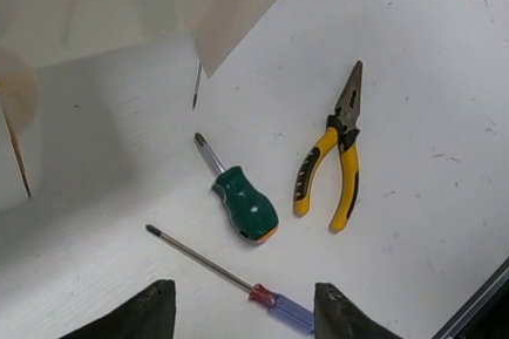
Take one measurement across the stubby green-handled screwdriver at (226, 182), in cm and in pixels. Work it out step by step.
Actual size ≈ 9.4 cm
Edge pixels: (195, 144), (269, 236)
Size in pixels = √((269 − 195)² + (236 − 144)²) = 118 px
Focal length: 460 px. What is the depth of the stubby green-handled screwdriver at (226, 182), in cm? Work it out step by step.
Depth = focal length × actual size ÷ size in pixels = 460 × 9.4 ÷ 118 = 36.6 cm
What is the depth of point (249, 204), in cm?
35.3
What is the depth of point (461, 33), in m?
0.503
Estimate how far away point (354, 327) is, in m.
0.102
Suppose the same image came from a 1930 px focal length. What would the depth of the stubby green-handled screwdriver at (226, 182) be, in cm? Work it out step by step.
Depth = focal length × actual size ÷ size in pixels = 1930 × 9.4 ÷ 118 = 153.7 cm
